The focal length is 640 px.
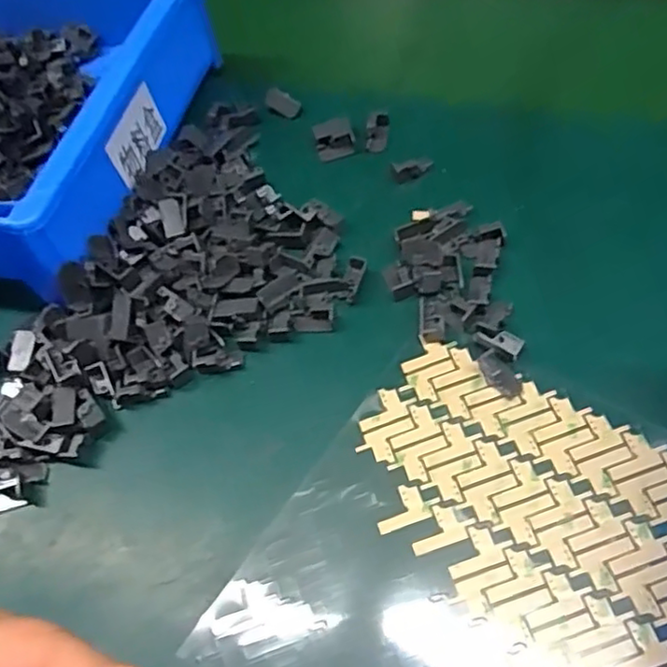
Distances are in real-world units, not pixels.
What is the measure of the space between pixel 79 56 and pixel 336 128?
0.613 feet

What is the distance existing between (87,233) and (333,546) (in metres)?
0.20

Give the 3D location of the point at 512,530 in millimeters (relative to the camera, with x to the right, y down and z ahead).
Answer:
(71, 78, 241)

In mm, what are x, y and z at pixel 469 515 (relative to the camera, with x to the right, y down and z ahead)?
(55, 74, 248)

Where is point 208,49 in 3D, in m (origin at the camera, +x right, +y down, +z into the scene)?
(-0.073, -0.168, 0.423)

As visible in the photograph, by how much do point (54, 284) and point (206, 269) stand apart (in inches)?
2.87

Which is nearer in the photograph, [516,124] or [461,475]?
[461,475]

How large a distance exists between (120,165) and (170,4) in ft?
0.29

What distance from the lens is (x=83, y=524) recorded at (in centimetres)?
28.7

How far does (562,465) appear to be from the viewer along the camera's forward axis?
251 mm

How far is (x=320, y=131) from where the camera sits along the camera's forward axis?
0.38 metres

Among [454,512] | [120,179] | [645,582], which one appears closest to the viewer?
[645,582]

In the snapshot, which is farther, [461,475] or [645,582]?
[461,475]

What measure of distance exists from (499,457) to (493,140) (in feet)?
0.61

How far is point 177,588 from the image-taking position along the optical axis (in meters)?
0.26

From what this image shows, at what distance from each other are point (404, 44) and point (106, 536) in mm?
347

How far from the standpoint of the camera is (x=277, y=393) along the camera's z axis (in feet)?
1.00

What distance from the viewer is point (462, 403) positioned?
27.7cm

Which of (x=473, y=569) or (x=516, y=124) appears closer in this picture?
(x=473, y=569)

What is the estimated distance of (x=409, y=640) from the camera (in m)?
0.23

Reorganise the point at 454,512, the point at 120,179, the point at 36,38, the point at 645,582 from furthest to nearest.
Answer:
the point at 36,38 → the point at 120,179 → the point at 454,512 → the point at 645,582

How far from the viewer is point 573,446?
0.833ft

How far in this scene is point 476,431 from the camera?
10.58 inches
